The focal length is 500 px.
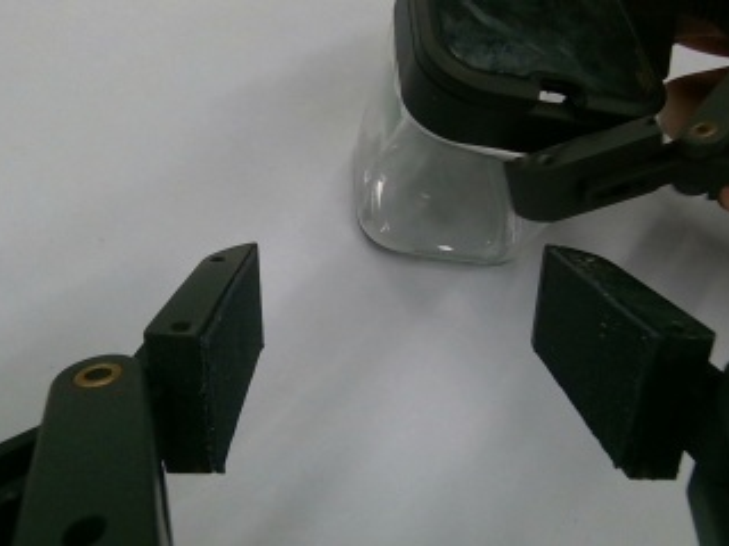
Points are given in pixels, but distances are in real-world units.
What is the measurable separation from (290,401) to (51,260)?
9.5 cm

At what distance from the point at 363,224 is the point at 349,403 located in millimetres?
71

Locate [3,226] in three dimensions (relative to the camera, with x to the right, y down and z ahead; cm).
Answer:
(-12.6, -1.6, 16.7)

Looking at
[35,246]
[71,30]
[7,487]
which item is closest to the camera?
[7,487]

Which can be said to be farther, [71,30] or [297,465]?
[71,30]

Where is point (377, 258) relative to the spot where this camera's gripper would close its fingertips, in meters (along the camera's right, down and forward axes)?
(-0.002, -0.008, 0.082)

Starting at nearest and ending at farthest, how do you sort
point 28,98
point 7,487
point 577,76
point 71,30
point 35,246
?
point 7,487
point 577,76
point 35,246
point 28,98
point 71,30

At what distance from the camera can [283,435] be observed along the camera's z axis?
153 mm

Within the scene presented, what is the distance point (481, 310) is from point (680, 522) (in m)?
0.095

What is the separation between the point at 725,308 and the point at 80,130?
0.284 metres

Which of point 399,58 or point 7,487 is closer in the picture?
point 7,487

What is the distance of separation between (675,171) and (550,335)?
6.3 centimetres

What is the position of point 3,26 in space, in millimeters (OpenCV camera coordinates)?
(-161, -110, 214)

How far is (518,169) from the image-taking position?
0.445 ft

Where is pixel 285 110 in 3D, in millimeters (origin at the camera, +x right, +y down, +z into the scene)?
(-36, -74, 224)

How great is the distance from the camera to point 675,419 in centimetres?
7.4

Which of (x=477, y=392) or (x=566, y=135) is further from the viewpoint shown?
(x=477, y=392)

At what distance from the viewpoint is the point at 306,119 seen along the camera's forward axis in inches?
8.81

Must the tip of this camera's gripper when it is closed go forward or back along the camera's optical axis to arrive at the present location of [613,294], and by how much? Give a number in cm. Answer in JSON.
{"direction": "back", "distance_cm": 3.0}

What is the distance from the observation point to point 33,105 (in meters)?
0.196

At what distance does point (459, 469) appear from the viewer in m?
0.160

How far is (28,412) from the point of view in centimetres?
14.1

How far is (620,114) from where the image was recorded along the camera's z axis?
0.432ft

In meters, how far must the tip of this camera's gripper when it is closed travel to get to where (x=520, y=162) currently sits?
0.054

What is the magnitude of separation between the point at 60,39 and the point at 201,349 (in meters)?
0.219

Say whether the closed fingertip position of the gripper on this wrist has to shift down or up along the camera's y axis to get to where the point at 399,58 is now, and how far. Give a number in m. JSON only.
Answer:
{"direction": "up", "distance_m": 0.061}

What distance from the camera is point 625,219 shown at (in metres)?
0.236
